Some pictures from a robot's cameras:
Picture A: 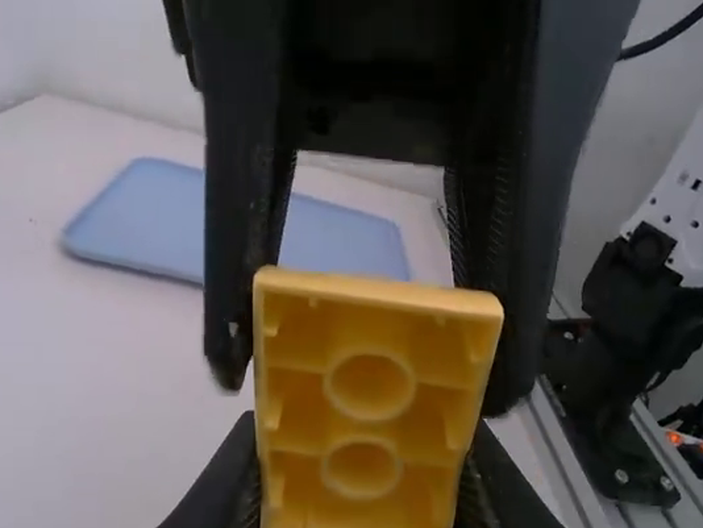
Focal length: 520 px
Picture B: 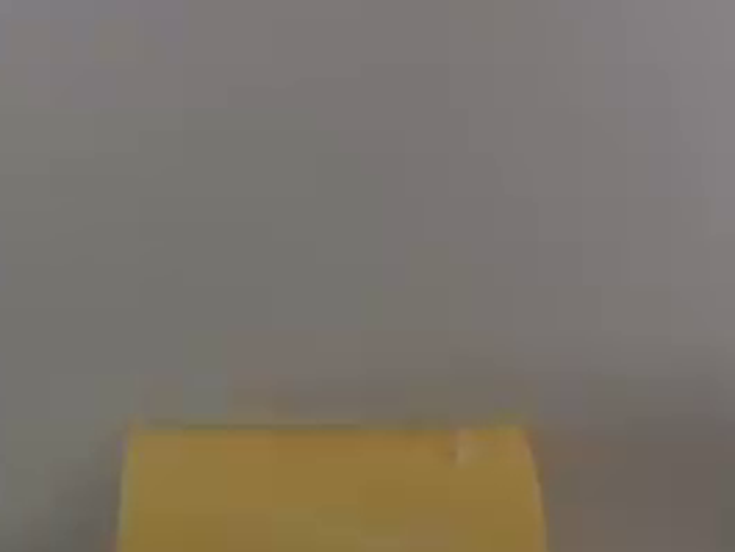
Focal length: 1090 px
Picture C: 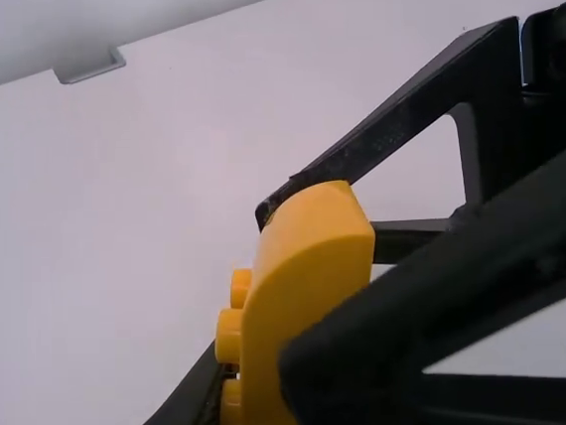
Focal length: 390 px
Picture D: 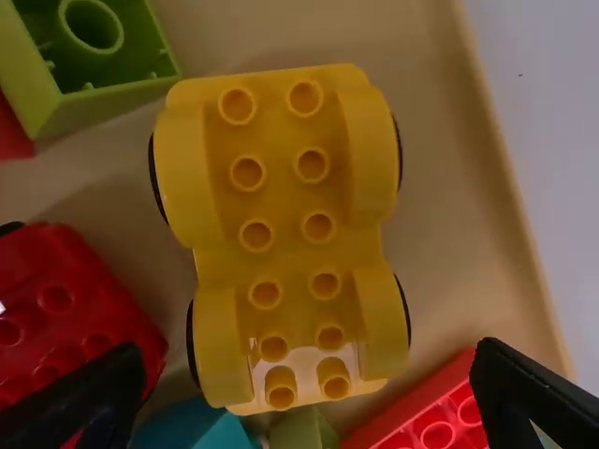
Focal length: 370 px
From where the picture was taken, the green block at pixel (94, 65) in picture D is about 8.5 cm away.
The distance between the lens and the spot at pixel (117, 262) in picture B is 8.4 cm.
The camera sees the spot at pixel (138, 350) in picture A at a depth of 42.2 cm.
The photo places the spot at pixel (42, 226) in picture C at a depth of 29.8 cm.
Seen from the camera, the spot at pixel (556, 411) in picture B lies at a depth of 9.4 cm.
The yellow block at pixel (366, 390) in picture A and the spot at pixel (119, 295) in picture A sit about 45.0 cm from each other.
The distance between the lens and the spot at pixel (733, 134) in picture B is 8.3 cm.
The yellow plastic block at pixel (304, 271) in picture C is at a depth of 6.0 cm.
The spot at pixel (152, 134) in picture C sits 35.2 cm from the camera.
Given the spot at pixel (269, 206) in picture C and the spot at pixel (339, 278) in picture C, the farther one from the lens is the spot at pixel (269, 206) in picture C.
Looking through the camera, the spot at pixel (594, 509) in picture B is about 9.9 cm away.
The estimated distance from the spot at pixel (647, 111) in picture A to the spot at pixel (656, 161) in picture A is 10.1 cm.
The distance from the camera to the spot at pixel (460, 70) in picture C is 9.2 cm.
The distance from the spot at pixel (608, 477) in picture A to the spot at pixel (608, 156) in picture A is 67.6 cm.
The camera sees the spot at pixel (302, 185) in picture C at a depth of 9.5 cm.
